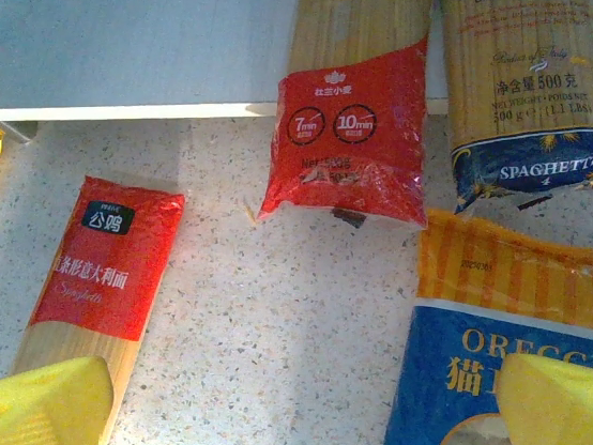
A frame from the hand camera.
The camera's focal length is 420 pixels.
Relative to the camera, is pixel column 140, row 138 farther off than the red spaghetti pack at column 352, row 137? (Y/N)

Y.

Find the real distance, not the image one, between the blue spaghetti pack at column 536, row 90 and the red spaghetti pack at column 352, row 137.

87 mm.

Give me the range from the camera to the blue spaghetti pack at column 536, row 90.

192 mm.

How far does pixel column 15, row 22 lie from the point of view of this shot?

318 mm.

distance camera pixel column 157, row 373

280 mm.

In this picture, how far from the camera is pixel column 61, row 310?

276 mm.

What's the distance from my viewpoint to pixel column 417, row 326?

233 mm.

